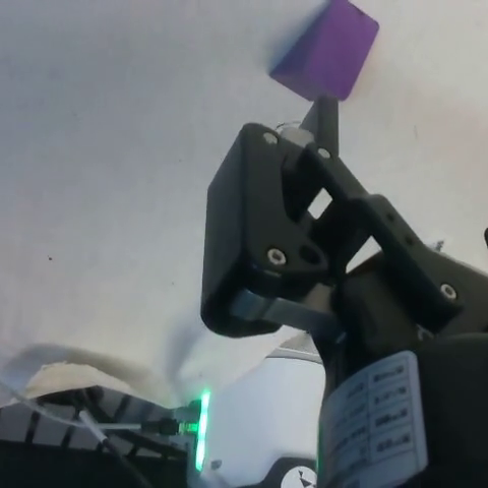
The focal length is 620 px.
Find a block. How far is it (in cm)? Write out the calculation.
Pixel: (321, 66)
Endpoints: (303, 34), (358, 74)
Size in the image = sqrt((358 - 303)^2 + (74 - 34)^2) = 68 px
Actual size ≈ 3.4 cm
Distance = focal length * actual size / size in the image = 620 * 3.4 / 68 = 31.0 cm
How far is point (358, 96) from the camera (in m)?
0.348
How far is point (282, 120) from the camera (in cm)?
35.9
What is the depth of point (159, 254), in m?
0.450
